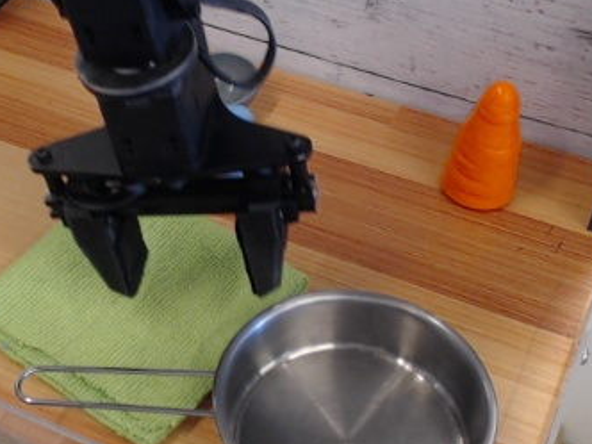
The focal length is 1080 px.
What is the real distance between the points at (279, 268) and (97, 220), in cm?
6.9
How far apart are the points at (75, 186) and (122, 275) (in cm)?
4.2
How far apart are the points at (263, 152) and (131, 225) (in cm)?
7.7
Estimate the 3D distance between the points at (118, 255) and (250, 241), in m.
0.054
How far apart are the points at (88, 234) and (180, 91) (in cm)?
7.5
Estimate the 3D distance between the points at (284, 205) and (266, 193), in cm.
1.2
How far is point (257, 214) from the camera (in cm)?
37.8
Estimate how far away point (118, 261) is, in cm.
41.0
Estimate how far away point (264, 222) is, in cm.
38.0
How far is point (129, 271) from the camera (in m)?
0.422
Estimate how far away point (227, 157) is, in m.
0.373
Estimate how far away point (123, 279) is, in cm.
41.7
